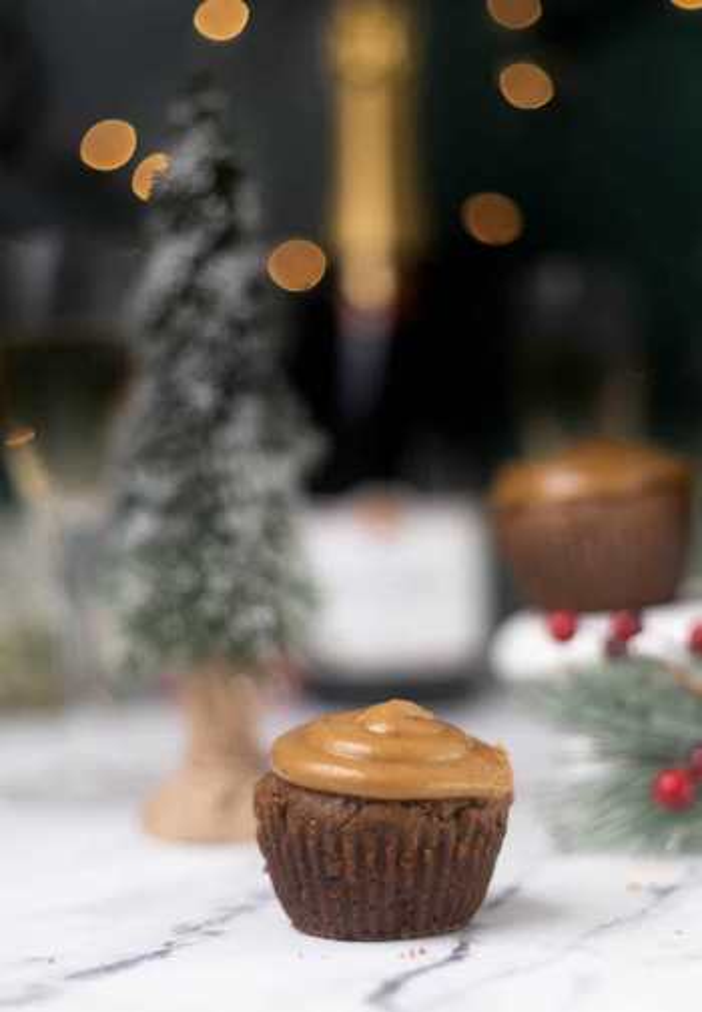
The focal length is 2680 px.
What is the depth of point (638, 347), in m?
1.219
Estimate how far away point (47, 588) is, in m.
1.153
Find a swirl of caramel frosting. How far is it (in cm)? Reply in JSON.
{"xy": [392, 756], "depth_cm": 72.0}
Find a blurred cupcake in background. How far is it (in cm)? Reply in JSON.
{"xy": [596, 526], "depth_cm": 90.0}
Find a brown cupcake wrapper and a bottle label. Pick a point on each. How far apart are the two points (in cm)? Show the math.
Brown cupcake wrapper: at (382, 866), depth ~ 71.7 cm
Bottle label: at (400, 588), depth ~ 114.6 cm
Offset across the image ~ 6.3 cm
Depth offset = 114.6 - 71.7 = 42.9 cm
Straight-line distance = sqrt(offset across the image**2 + depth offset**2) = sqrt(6.3**2 + 42.9**2) = 43.4 cm
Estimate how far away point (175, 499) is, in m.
0.878
